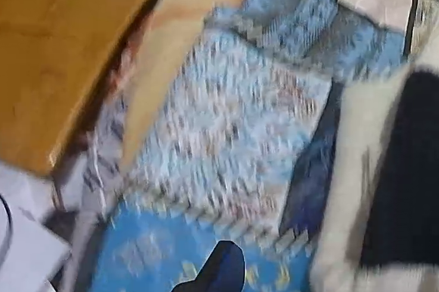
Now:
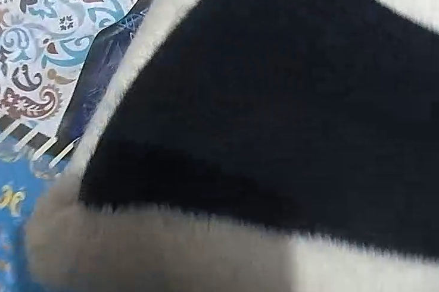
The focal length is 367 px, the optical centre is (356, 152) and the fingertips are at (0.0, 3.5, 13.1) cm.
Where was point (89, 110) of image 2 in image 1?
[302, 209]
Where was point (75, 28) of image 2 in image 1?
[275, 153]
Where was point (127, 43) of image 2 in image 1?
[322, 161]
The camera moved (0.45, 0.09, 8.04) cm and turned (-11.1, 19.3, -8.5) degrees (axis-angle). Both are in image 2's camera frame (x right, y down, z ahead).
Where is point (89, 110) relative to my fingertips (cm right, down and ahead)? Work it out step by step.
Same point in image 1: (302, 209)
Lens distortion: too large to triangulate
Depth: about 12.5 cm
Right of the camera: about -11.4 cm
Down from the camera: about -1.8 cm
From the fingertips = (right, down, depth) - fingertips = (-11.4, -1.8, 12.5) - (0.0, 3.5, 13.1) = (-11.4, -5.3, -0.6) cm
Would closing now pinch that exact spot? no
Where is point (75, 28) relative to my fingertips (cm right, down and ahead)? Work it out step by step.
Same point in image 1: (275, 153)
Lens distortion: too large to triangulate
Depth: about 12.6 cm
Right of the camera: about -13.0 cm
Down from the camera: about -5.8 cm
From the fingertips = (right, down, depth) - fingertips = (-13.0, -5.8, 12.6) - (0.0, 3.5, 13.1) = (-13.0, -9.3, -0.5) cm
Would closing now pinch that exact spot? no
